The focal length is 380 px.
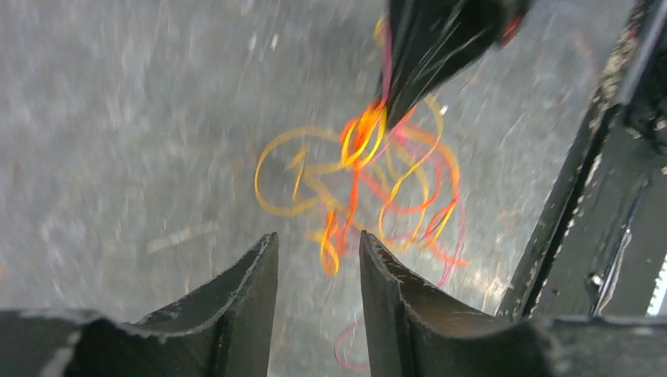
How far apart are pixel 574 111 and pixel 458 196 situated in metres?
0.189

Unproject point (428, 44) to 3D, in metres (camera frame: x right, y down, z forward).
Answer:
(0.050, -0.076, 0.203)

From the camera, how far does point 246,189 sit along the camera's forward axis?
1.272 feet

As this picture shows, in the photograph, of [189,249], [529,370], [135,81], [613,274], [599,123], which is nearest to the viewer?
[529,370]

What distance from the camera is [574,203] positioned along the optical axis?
438 millimetres

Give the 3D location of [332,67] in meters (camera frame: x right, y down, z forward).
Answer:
(-0.002, -0.136, 0.430)

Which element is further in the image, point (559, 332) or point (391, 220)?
point (391, 220)

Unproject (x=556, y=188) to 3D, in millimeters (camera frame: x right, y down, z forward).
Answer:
(252, 0, 439)

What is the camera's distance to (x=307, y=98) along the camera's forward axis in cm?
41.8

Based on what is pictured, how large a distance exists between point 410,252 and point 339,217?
3.24 inches

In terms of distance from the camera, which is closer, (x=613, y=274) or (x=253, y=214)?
(x=253, y=214)

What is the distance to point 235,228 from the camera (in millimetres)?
378

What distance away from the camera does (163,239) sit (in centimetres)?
36.6

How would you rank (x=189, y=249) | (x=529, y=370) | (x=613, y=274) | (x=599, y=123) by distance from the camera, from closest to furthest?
(x=529, y=370)
(x=189, y=249)
(x=613, y=274)
(x=599, y=123)

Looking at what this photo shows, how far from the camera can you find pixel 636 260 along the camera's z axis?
0.428 metres

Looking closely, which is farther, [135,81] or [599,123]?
[599,123]

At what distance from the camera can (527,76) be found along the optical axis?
1.521 feet

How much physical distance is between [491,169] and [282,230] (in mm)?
241

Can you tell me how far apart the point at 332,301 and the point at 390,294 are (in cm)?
30.3

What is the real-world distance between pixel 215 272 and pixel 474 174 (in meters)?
0.293

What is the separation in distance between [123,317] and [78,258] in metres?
0.071

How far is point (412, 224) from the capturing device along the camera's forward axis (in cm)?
40.5

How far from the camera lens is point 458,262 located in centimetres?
40.4
